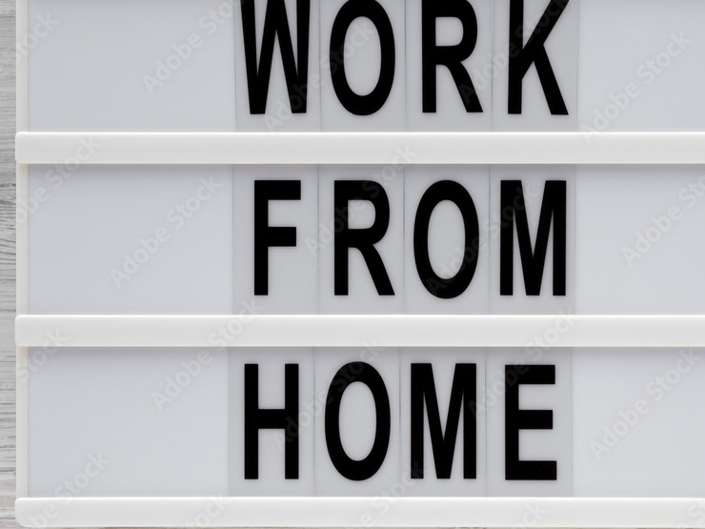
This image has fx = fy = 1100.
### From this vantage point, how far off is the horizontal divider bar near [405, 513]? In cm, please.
I'd say 42.4 centimetres.

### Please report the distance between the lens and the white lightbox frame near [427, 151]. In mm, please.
The white lightbox frame near [427, 151] sits about 420 millimetres away.

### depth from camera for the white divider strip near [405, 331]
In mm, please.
That's 423 millimetres.

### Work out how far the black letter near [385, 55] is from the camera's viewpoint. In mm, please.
About 423 millimetres from the camera.

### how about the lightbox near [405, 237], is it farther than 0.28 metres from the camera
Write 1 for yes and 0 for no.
1

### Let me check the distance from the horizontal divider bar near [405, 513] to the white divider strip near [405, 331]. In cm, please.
That's roughly 7.0 centimetres.

